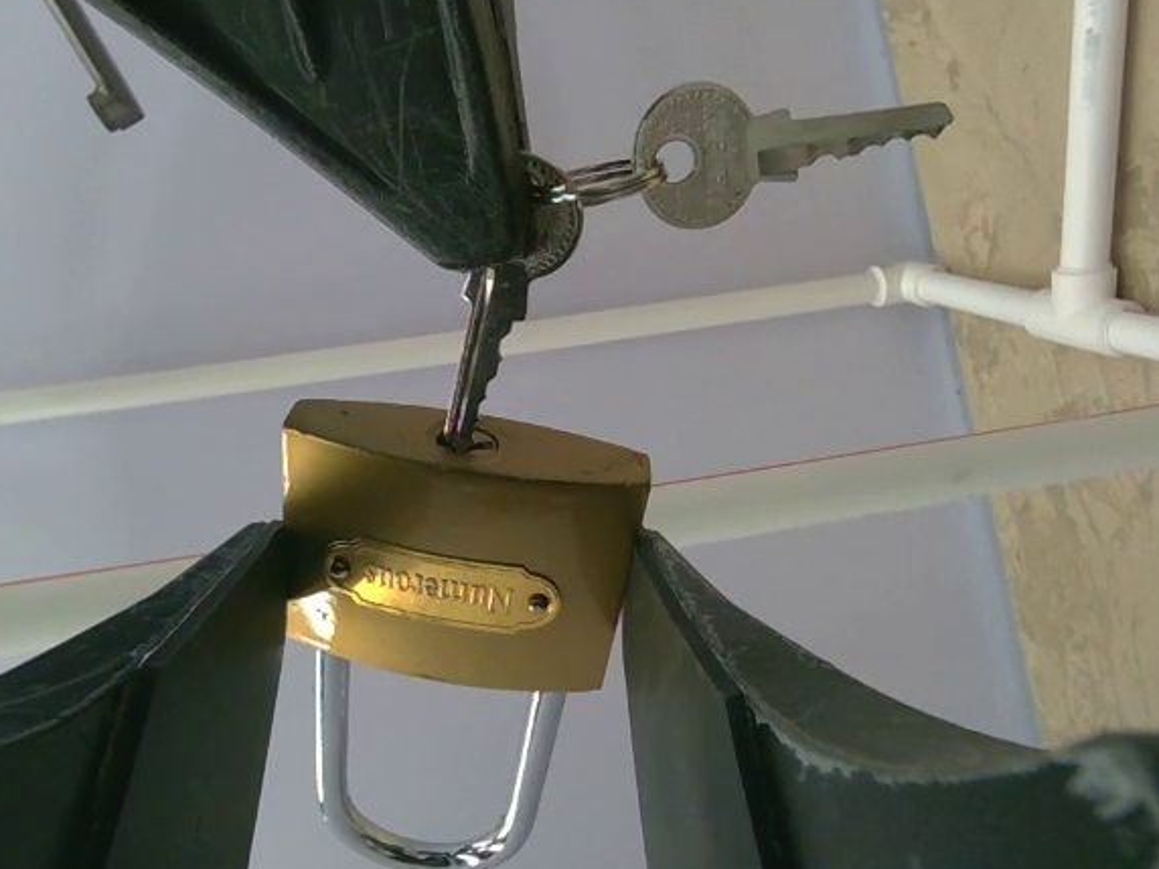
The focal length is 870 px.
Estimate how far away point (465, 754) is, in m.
0.69
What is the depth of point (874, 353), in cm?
72.6
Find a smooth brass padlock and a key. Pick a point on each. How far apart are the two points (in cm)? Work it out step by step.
Smooth brass padlock: pixel (469, 545), depth ≈ 13.0 cm
Key: pixel (499, 284), depth ≈ 12.3 cm
Difference in the image plane ≈ 3.8 cm
Depth difference = 13.0 - 12.3 = 0.7 cm
Distance = √(difference in the image plane² + depth difference²) = √(3.8² + 0.7²) = 3.9 cm
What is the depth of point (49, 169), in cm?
67.3
